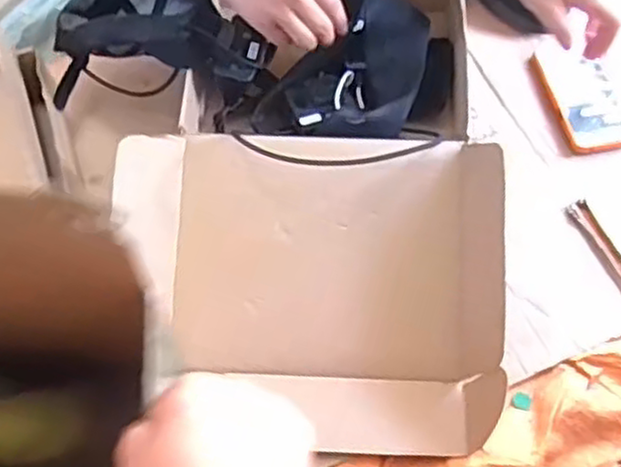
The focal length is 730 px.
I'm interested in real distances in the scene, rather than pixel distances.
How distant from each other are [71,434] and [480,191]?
0.462 m

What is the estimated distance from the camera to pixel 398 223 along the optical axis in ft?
2.577

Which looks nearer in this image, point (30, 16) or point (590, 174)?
point (590, 174)

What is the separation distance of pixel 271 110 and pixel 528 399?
0.448 m

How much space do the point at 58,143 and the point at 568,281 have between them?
60.8 cm

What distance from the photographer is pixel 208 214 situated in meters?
0.791

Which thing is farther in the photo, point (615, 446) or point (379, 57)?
point (379, 57)

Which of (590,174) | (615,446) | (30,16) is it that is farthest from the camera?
(30,16)

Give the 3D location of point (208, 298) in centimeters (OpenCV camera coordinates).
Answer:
(-11.1, 7.1, 79.2)

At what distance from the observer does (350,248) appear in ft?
2.590

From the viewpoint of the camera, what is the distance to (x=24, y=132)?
2.716ft

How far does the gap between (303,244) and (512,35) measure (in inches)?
16.99

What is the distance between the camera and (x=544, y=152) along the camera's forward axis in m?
0.884

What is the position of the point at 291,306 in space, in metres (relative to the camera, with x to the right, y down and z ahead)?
(-0.021, 0.080, 0.798)

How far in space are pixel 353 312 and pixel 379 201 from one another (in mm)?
125

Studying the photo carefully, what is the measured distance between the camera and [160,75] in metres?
0.937

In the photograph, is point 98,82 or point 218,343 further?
point 98,82

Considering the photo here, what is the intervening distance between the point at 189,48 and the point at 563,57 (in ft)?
1.588

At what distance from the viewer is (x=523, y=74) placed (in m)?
0.942

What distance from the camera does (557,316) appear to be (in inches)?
31.67

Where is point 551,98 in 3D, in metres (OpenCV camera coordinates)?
(0.301, -0.168, 0.908)

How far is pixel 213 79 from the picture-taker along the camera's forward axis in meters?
0.913

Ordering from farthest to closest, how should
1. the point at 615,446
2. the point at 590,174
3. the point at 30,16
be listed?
1. the point at 30,16
2. the point at 590,174
3. the point at 615,446
